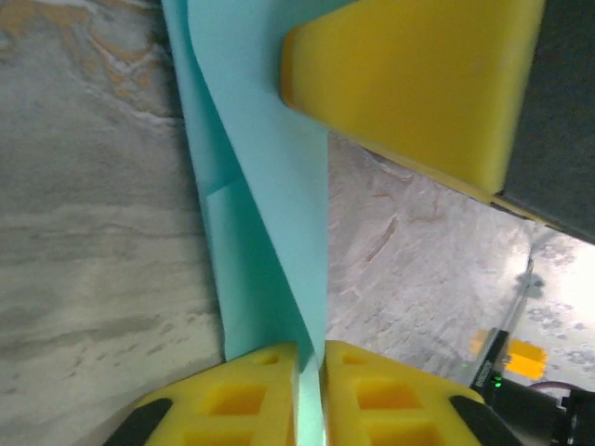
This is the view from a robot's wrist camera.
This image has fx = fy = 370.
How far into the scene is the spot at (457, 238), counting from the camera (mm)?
214 millimetres
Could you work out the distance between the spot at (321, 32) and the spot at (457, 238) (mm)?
181 millimetres
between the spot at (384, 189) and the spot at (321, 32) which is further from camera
The spot at (384, 189)
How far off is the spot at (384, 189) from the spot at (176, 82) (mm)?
85 millimetres
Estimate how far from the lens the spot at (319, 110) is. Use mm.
65 millimetres
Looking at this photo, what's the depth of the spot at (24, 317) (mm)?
50 millimetres
